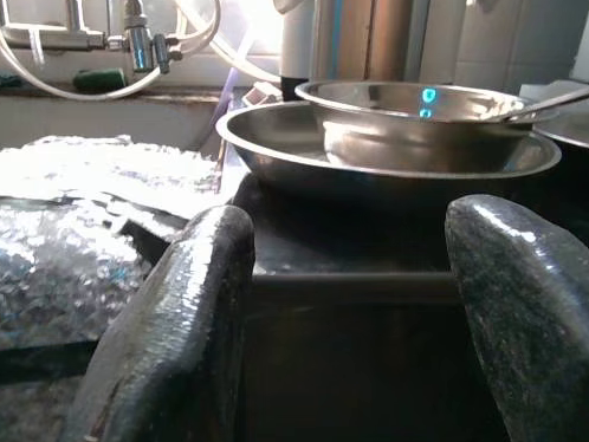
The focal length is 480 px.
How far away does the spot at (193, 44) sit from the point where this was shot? Approximately 48.8 cm.
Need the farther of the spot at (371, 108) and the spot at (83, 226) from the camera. The spot at (371, 108).
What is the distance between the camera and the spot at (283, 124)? Approximately 34.0 cm.
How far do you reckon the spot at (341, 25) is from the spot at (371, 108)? Approximately 15.6 cm.
